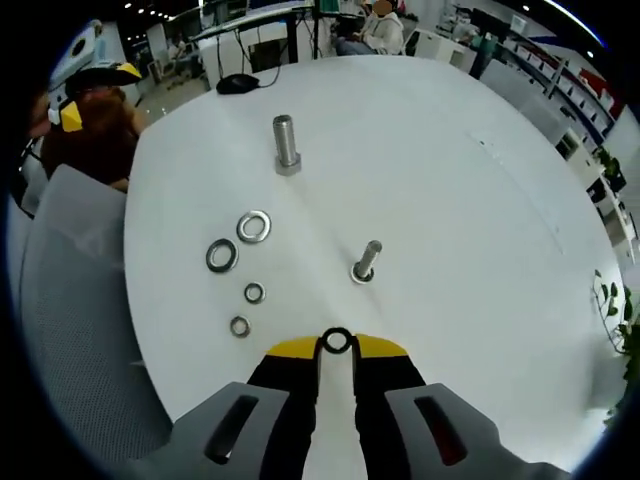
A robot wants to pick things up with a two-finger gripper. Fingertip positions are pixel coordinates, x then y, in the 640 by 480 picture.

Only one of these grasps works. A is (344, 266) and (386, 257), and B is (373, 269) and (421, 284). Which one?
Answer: A

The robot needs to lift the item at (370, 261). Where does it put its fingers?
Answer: [[350, 257], [382, 267]]

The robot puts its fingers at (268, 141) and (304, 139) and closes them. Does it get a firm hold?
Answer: Yes

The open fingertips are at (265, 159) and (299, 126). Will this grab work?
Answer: Yes

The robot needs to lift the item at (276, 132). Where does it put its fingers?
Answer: [[257, 154], [308, 131]]

